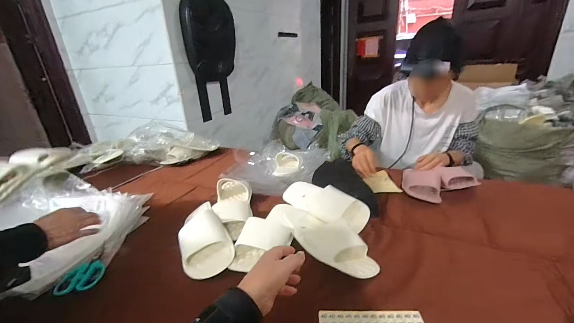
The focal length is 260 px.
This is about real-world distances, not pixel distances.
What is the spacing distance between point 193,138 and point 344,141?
694 millimetres

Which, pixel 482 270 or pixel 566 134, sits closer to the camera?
pixel 482 270

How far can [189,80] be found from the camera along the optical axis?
6.308ft

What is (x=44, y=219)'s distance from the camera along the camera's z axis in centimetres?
53.9

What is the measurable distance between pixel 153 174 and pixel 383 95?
3.306ft

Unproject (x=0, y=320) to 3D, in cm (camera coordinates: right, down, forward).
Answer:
(-53.6, 29.7, 48.4)

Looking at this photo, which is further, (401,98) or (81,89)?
(81,89)

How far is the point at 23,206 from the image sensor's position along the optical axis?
29.11 inches

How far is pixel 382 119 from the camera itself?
1108mm

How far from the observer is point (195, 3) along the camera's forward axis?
174.0 centimetres

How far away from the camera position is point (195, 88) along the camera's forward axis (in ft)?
6.451

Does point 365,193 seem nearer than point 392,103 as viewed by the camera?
Yes

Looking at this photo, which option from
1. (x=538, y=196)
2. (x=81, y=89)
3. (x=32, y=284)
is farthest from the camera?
(x=81, y=89)

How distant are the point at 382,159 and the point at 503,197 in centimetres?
50.2

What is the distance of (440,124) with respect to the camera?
1057 mm

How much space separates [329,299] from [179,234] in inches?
14.17

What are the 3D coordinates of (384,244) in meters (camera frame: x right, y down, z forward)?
(0.227, 0.192, 0.602)

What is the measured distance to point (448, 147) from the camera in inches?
42.34

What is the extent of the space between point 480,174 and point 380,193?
162.5 cm

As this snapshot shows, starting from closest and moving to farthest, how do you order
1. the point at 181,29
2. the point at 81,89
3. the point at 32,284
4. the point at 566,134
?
the point at 32,284, the point at 181,29, the point at 566,134, the point at 81,89

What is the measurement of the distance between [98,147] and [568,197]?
1.802 meters

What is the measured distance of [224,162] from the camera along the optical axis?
3.665ft

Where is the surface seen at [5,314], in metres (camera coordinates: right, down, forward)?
(-0.533, 0.289, 0.490)
